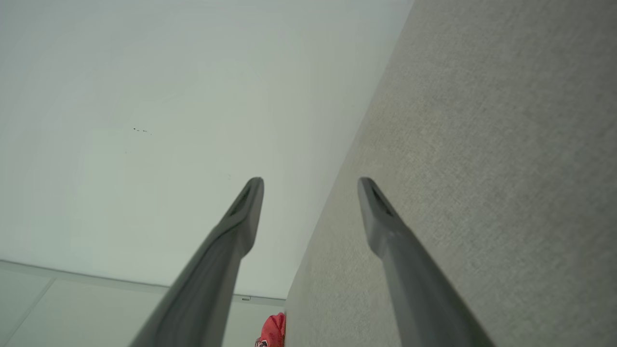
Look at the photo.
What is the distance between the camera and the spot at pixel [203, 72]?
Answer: Close to 57.1 centimeters.
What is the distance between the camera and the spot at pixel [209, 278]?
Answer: Close to 6.5 centimeters.
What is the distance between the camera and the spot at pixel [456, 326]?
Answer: Close to 5.2 centimeters.
